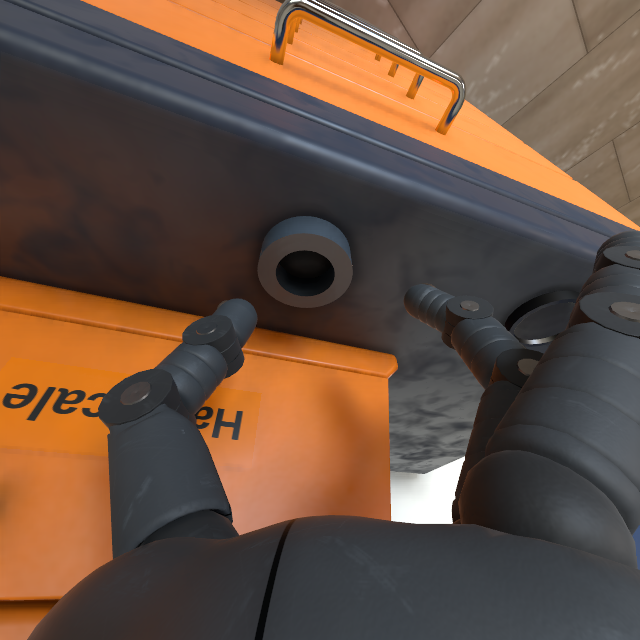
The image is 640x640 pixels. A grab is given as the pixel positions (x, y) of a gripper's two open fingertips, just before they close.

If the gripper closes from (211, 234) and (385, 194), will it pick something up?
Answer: No

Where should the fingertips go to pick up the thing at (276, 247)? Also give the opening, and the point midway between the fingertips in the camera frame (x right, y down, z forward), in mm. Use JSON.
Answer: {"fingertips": [[240, 257], [370, 263]], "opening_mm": 69, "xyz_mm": [-7, -32, 154]}

